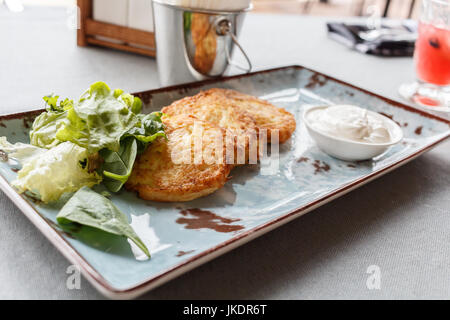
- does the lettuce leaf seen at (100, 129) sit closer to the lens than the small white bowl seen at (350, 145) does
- yep
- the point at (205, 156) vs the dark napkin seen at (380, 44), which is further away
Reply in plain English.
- Between the point at (205, 156) and the dark napkin seen at (380, 44), the greater distance from the camera belongs to the dark napkin seen at (380, 44).
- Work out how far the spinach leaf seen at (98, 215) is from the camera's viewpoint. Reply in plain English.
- Relative to the camera, the spinach leaf seen at (98, 215) sits at a depth of 41 centimetres.
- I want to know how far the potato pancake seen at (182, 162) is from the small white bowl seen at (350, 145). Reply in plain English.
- In the real scene, the potato pancake seen at (182, 162) and the small white bowl seen at (350, 145) are separated by 15 centimetres, point to point.
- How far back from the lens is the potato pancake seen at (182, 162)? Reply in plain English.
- The z-distance from the camera to the potato pancake seen at (182, 162) is 49 centimetres.
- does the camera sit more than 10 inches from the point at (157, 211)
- yep
